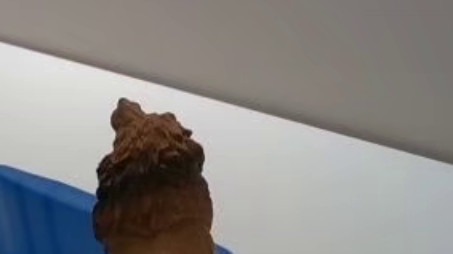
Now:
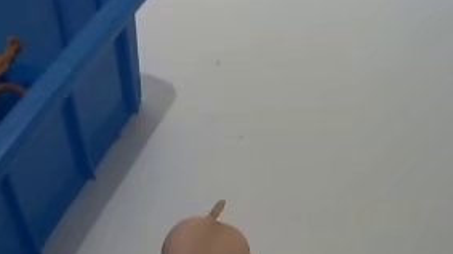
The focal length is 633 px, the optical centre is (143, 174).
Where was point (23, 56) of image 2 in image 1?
out of view
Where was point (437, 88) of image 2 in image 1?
out of view
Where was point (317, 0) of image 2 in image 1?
out of view
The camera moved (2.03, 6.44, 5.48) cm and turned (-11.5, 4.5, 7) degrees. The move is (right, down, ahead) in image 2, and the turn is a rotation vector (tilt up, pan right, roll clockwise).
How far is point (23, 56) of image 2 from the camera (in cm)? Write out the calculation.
In image 1: out of view, so can't triangulate
Depth by eye ~ 34.1 cm
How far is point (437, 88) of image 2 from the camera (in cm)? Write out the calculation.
In image 1: out of view, so can't triangulate
Depth by eye ~ 31.8 cm
